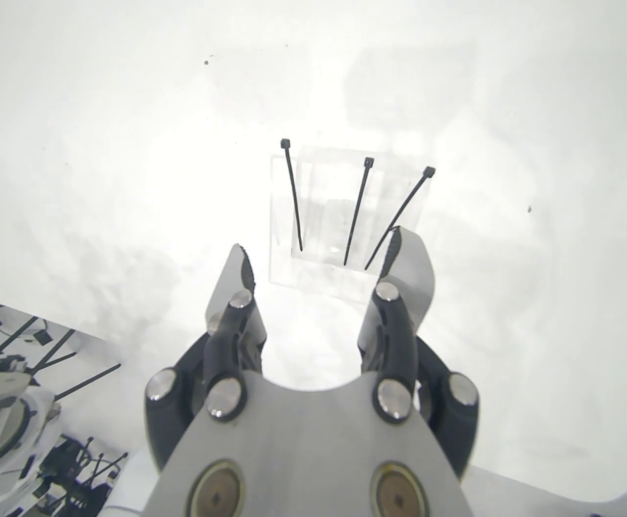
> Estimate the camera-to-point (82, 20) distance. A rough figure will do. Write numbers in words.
sixteen centimetres
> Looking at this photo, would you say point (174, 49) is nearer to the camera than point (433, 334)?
yep
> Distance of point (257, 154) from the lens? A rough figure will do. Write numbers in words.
eighteen centimetres
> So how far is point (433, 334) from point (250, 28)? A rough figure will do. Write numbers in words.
twenty-seven centimetres
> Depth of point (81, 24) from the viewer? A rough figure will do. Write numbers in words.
sixteen centimetres
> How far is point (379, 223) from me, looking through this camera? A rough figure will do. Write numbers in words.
seventeen centimetres
